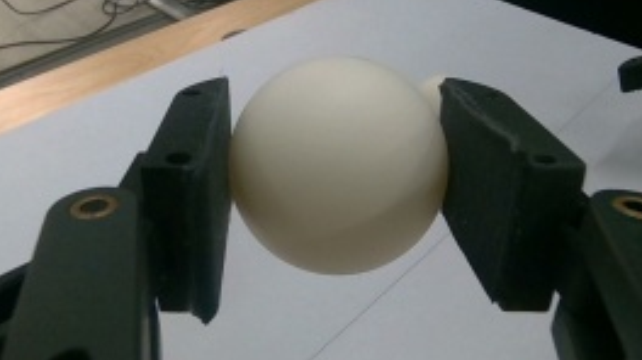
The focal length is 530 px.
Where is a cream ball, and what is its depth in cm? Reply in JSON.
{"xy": [339, 154], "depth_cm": 9.9}
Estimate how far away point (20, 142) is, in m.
0.401
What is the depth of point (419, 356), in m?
0.271
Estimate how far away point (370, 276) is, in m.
0.310
